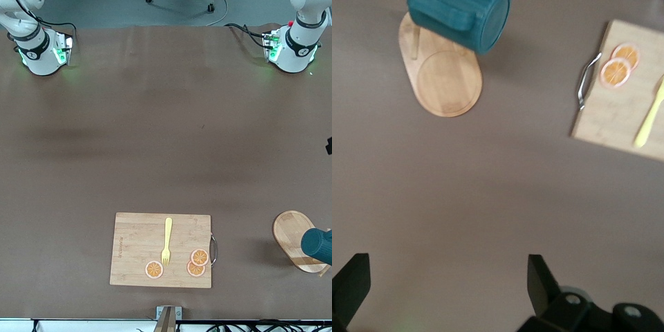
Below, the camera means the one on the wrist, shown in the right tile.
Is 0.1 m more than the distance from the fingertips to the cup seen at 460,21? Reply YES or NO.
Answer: NO
